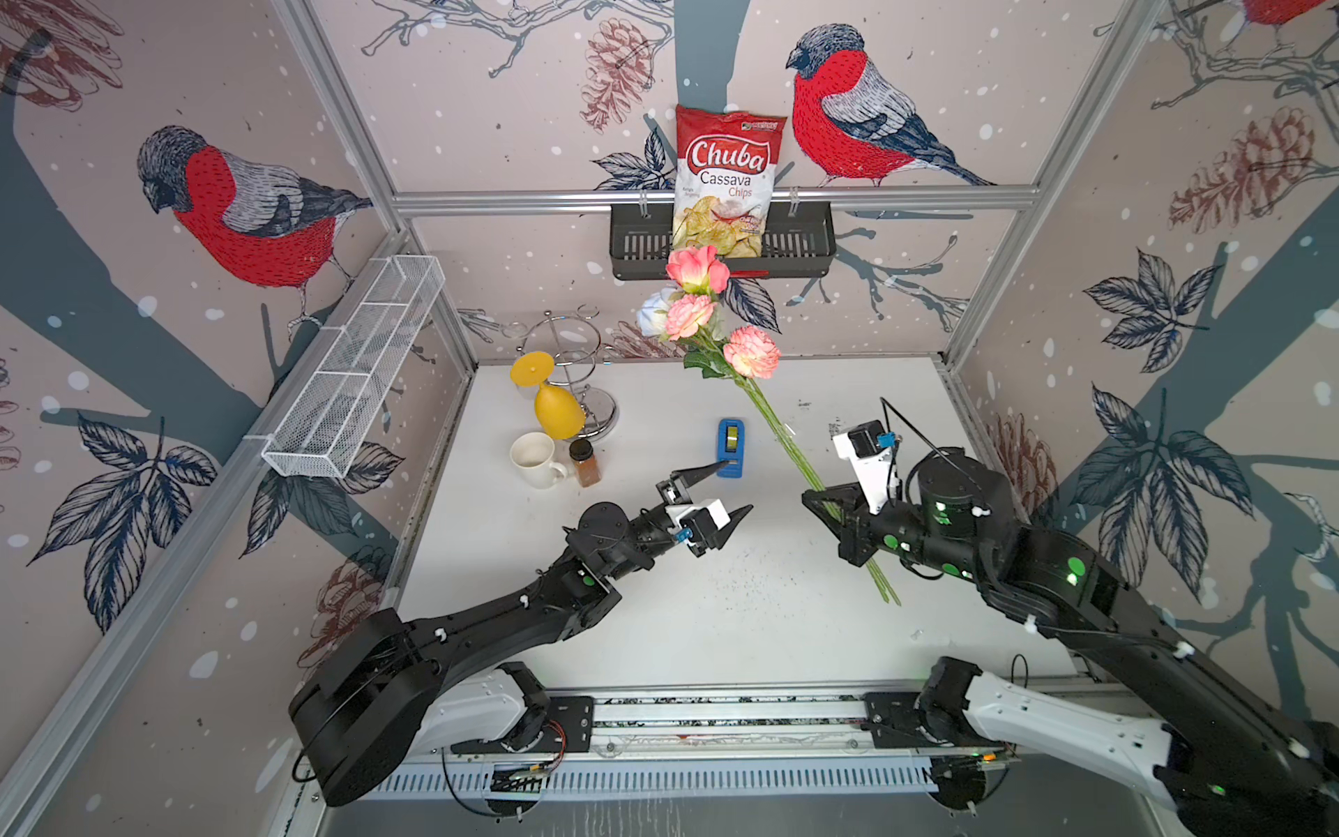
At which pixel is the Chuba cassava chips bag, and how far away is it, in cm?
(723, 186), 85.7 cm
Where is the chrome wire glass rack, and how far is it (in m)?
(572, 341), 1.234 m
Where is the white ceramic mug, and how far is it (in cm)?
(532, 451), 98.9 cm
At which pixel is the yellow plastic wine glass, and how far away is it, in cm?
(558, 413), 92.1 cm
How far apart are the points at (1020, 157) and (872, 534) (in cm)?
79.0
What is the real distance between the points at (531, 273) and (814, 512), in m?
0.798
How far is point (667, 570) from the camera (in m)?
0.879
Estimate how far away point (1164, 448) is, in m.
0.709
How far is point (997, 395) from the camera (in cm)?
111.6
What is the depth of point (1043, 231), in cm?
97.8
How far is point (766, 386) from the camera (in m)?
0.653
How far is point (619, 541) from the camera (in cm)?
56.6
